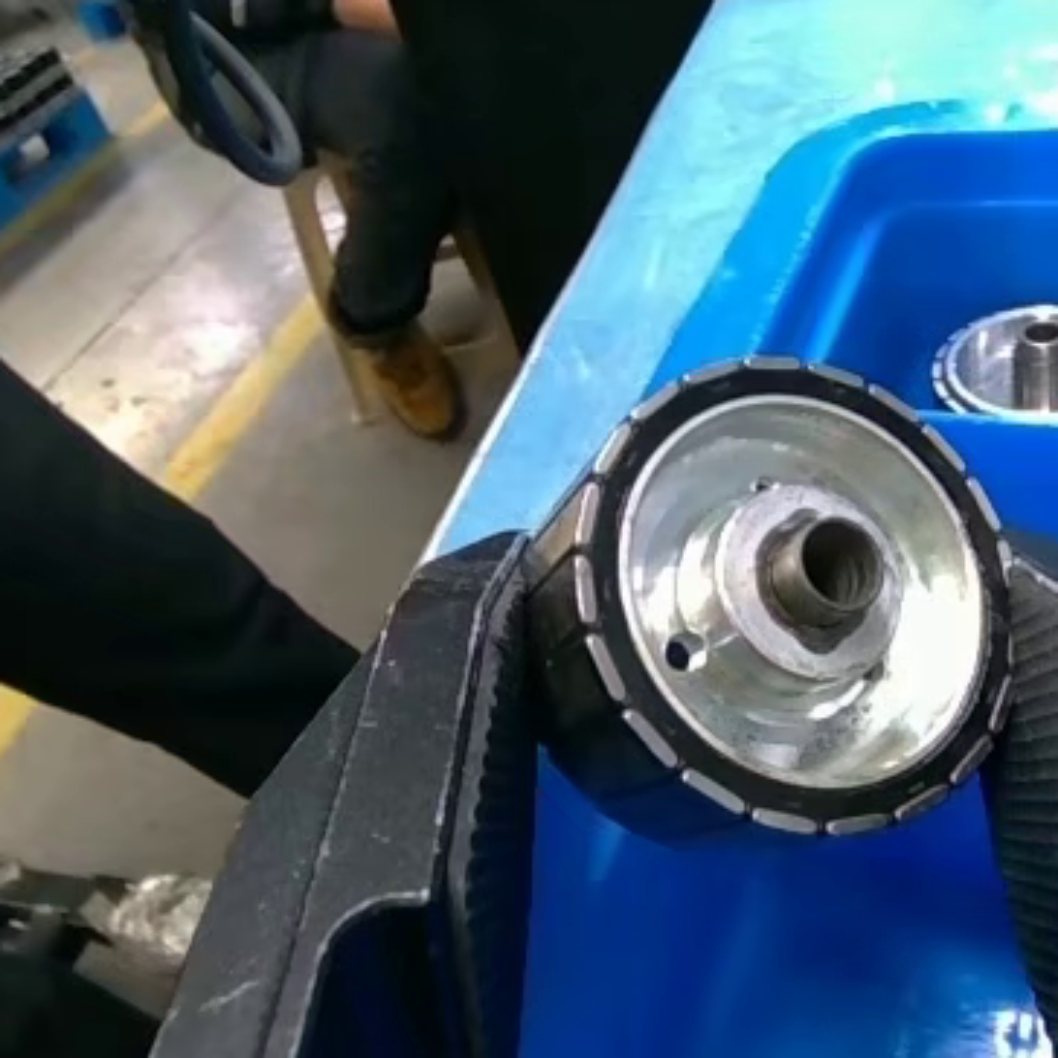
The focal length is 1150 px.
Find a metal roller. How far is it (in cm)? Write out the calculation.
Position in the image: (768, 614)
Opposite edges: (529, 606), (1006, 590)
Size in the image = √((1006 − 529)² + (606 − 590)²) = 477 px
Physical size ≈ 3.7 cm
Depth = focal length × physical size ÷ size in the image = 1150 × 3.7 ÷ 477 = 8.9 cm
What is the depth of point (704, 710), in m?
0.081
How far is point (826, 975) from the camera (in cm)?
13.8
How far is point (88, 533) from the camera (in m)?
0.618
